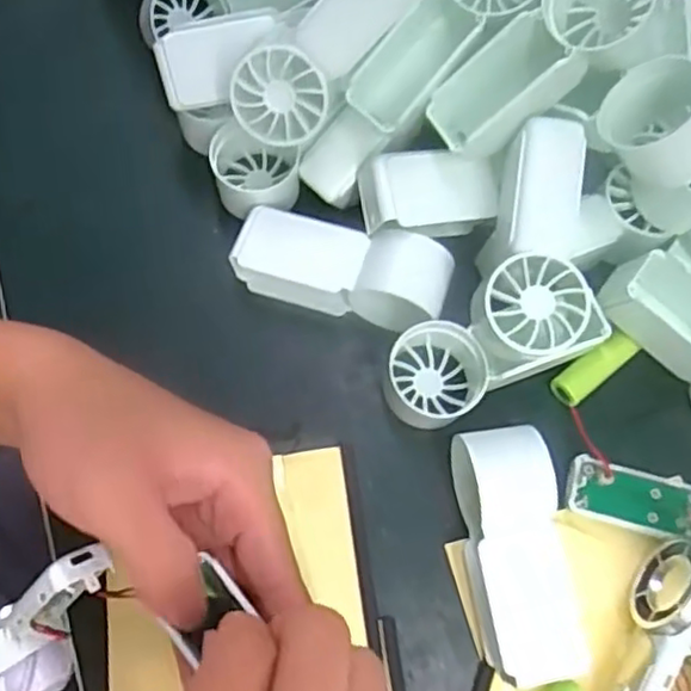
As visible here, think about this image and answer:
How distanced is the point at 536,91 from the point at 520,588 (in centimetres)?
19.1

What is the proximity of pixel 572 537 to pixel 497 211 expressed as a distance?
140 millimetres

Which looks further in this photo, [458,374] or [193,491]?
[458,374]

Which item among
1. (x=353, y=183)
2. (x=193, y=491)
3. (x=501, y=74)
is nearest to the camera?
(x=193, y=491)

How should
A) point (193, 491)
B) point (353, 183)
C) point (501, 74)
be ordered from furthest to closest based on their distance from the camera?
point (353, 183) → point (501, 74) → point (193, 491)

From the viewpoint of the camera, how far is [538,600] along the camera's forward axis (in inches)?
11.61

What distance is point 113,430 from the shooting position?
0.26 m

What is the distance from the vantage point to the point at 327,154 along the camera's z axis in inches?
13.32

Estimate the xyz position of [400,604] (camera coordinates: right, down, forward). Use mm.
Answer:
(22, 105, 311)

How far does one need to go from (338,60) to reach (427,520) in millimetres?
191

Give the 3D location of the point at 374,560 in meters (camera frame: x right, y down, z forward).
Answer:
(0.012, 0.089, 0.316)

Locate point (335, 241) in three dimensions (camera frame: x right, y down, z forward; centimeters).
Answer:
(-0.4, -4.5, 32.9)

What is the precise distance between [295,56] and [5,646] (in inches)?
9.91

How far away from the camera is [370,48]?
286 mm

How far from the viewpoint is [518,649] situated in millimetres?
286

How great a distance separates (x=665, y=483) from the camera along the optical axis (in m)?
0.32

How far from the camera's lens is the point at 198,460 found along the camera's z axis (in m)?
0.26

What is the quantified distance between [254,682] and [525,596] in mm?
127

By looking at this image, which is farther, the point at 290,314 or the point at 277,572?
the point at 290,314

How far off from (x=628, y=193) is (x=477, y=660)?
207mm

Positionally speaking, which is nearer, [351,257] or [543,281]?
[543,281]

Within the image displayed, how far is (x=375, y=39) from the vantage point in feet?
0.93

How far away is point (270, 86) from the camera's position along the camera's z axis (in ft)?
0.96
